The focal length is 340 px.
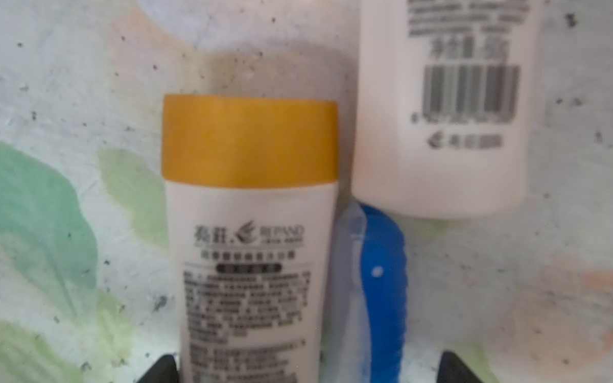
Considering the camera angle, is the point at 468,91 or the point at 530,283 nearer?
the point at 468,91

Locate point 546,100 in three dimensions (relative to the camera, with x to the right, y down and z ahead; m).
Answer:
(0.063, -0.023, 0.089)

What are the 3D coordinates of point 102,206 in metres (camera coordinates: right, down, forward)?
(-0.059, 0.004, 0.100)

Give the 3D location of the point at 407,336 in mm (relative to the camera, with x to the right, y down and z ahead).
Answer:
(31, 41, 108)

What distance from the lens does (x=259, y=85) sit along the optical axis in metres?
0.090

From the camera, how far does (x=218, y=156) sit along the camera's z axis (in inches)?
2.79

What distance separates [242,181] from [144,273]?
54 mm

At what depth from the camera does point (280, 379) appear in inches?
3.25

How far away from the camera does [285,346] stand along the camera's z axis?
0.081m

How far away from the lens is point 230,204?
2.85 inches

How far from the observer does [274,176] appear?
73 millimetres

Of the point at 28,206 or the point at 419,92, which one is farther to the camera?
the point at 28,206

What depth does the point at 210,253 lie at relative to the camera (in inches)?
2.95

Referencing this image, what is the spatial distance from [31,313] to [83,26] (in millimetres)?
83

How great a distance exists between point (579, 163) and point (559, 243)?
0.072 feet

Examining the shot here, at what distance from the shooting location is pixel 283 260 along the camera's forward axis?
3.04 inches

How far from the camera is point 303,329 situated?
83 mm

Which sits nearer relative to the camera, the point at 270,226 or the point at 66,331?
the point at 270,226

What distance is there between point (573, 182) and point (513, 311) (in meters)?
0.039

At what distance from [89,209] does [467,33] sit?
0.105 meters

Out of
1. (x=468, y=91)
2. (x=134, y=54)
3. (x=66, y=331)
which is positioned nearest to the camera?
(x=468, y=91)

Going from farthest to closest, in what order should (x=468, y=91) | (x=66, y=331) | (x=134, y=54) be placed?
(x=66, y=331)
(x=134, y=54)
(x=468, y=91)
